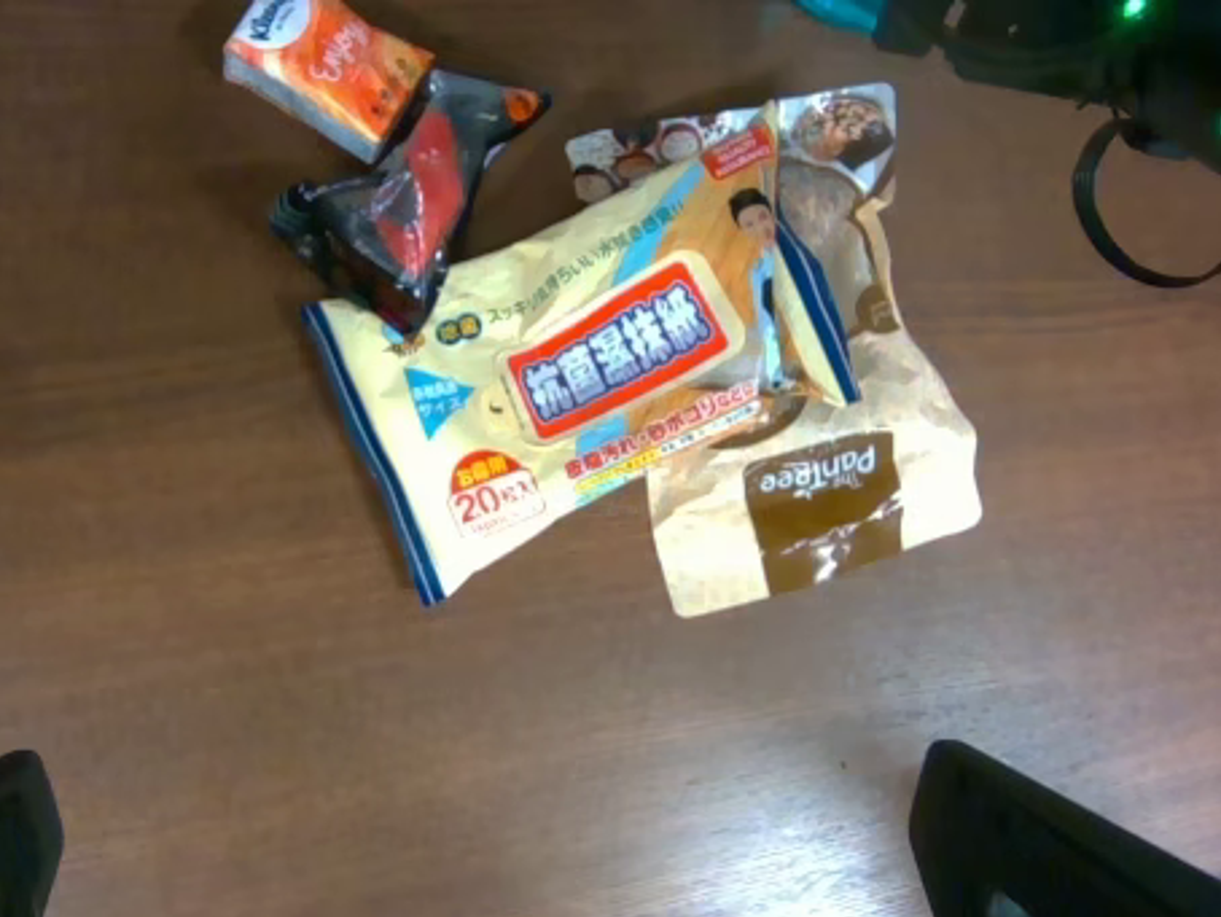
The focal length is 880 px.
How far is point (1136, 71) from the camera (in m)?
0.237
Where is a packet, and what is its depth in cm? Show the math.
Location: (576, 372)
Endpoints: (367, 456), (784, 274)
Span in the image = √((784 - 367)² + (456 - 274)²) = 455 px
Real span ≈ 18.4 cm
Depth = focal length × real span / span in the image = 880 × 18.4 / 455 = 35.6 cm
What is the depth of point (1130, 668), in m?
0.457
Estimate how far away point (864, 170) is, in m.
0.407
